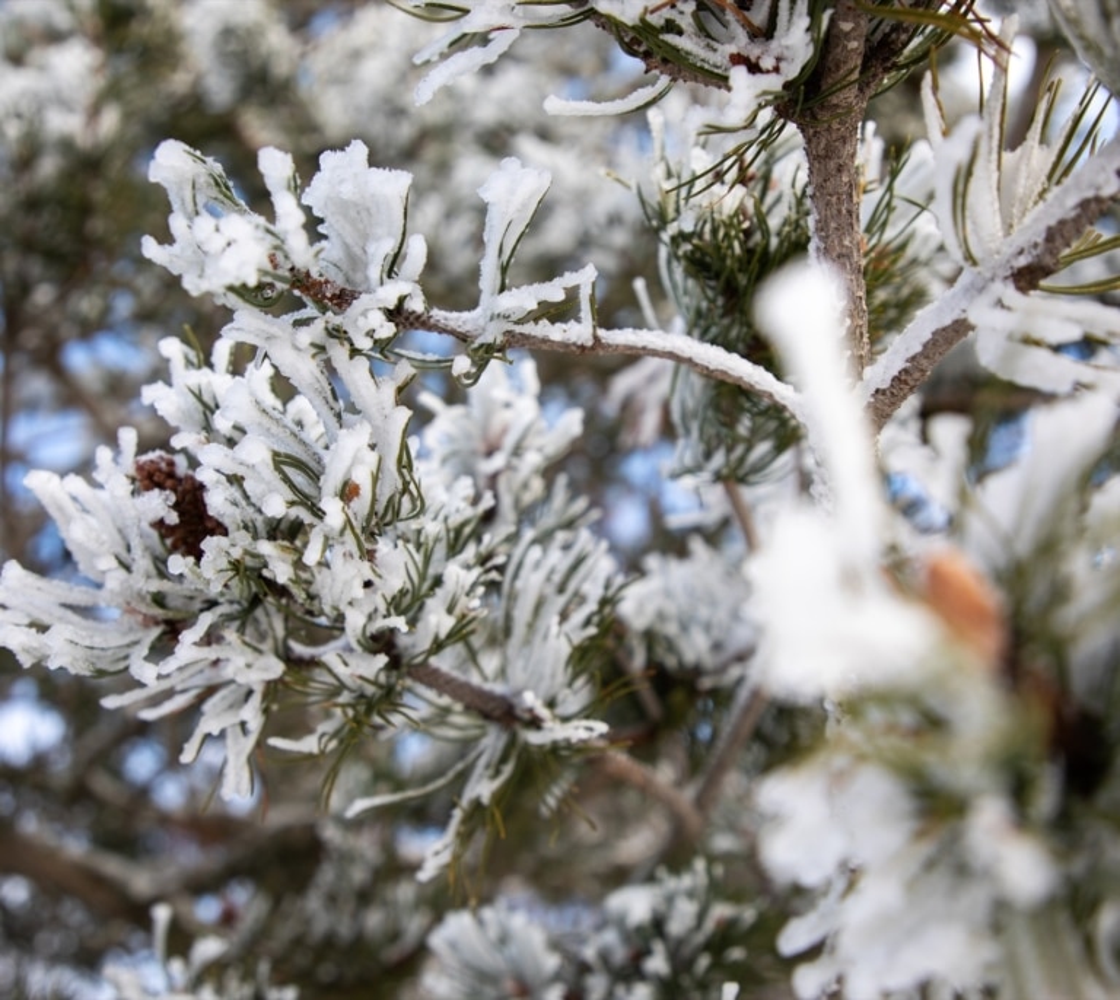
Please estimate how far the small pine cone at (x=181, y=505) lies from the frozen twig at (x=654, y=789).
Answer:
Somewhere around 309 millimetres.
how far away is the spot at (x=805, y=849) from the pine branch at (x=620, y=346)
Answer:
The distance is about 176 millimetres.
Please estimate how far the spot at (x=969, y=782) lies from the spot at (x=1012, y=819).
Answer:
That's roughly 13 millimetres.
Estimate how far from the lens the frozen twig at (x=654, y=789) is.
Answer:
That's 705 millimetres.
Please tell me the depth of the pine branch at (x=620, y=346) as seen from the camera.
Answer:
456 millimetres.
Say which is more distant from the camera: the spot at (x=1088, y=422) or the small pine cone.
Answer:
Farther: the small pine cone
